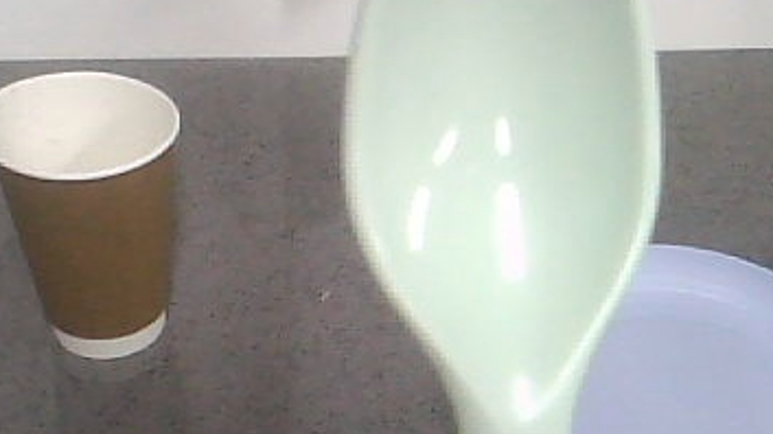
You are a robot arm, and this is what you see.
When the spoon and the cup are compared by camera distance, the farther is the cup.
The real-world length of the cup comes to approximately 13.3 centimeters.
